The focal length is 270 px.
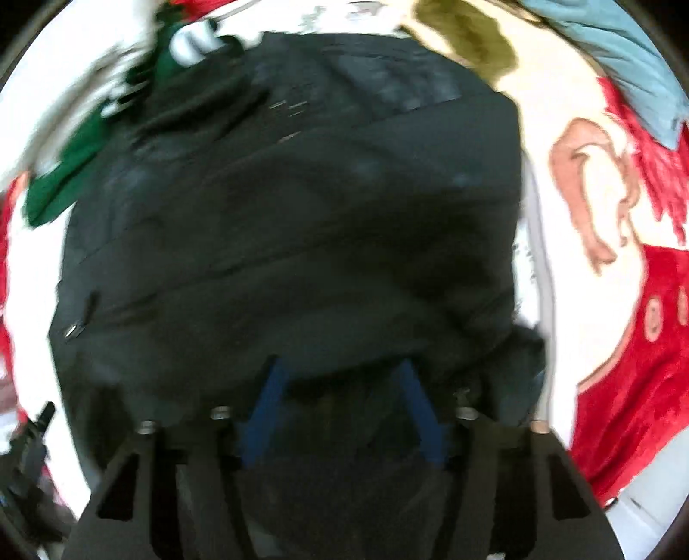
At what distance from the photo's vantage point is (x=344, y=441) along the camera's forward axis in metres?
0.107

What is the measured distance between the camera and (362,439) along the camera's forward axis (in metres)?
0.107

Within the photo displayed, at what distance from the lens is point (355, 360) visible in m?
0.111

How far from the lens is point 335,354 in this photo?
111 mm

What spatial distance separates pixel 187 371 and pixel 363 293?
100mm

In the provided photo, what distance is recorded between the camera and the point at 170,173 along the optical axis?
125 millimetres

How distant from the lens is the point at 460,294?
10.9cm

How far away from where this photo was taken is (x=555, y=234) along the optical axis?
0.501ft

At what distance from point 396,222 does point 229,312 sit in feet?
0.288

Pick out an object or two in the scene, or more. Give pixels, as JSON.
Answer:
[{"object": "olive garment", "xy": [469, 39]}]

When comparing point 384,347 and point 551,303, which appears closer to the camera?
point 384,347

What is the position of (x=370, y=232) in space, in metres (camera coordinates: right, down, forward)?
(0.010, -0.024, 0.114)

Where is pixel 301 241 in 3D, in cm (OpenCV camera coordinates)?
(-2.0, -2.1, 11.5)

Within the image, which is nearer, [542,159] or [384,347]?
[384,347]

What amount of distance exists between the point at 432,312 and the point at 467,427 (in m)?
0.054

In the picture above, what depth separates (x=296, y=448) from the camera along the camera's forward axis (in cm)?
10.7

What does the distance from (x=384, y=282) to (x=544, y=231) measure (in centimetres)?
14.4

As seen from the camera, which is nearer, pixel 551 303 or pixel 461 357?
pixel 461 357
